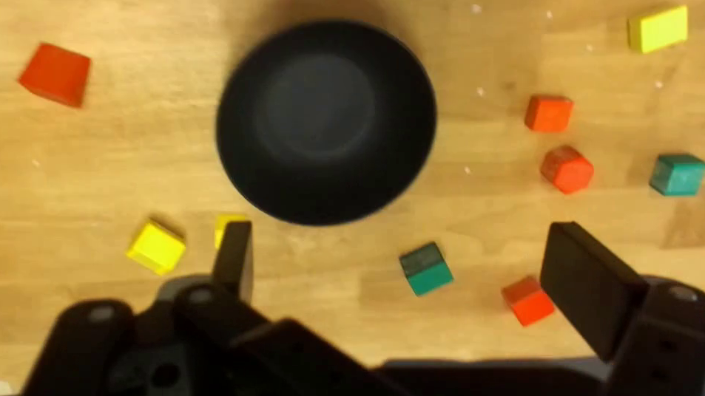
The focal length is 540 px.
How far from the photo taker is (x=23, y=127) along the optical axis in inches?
17.50

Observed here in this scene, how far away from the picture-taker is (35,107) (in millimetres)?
438

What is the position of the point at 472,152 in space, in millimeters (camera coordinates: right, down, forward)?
(110, -42, 514)

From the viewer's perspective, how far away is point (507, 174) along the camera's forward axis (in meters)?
0.529

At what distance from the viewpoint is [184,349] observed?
0.109m

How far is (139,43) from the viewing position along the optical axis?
427 millimetres

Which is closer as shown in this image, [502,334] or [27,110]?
[27,110]

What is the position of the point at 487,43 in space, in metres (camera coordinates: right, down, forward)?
(0.112, -0.130, 0.467)

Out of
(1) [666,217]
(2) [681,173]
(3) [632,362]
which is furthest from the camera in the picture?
(1) [666,217]

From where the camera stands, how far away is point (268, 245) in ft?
1.739

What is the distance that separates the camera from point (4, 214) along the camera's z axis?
478 millimetres

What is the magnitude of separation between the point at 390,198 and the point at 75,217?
293mm

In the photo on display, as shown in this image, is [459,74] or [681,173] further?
[681,173]

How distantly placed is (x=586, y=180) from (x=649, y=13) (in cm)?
14.5

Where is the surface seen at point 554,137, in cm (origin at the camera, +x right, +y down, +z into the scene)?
(18.4, -5.6, 51.7)

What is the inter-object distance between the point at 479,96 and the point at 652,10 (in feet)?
0.504

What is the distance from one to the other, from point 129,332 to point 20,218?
0.466 m

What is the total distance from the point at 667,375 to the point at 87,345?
0.096 meters

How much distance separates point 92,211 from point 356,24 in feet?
0.978

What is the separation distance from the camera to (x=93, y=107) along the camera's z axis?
445 millimetres

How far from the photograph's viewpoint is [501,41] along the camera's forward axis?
1.537 ft

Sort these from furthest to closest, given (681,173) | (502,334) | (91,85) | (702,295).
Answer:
(502,334) → (681,173) → (91,85) → (702,295)

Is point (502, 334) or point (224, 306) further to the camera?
point (502, 334)
